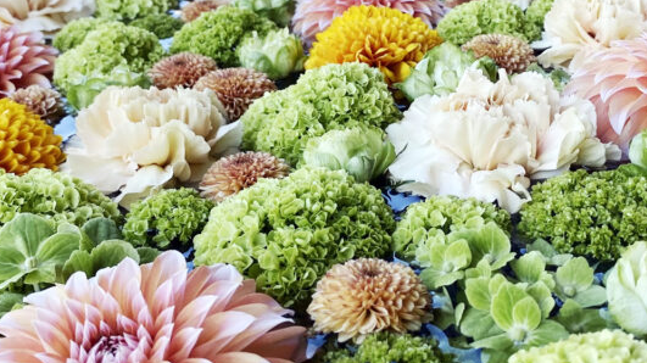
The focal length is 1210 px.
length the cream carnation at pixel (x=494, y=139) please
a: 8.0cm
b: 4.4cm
a
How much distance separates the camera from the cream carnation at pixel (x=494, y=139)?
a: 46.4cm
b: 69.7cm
a
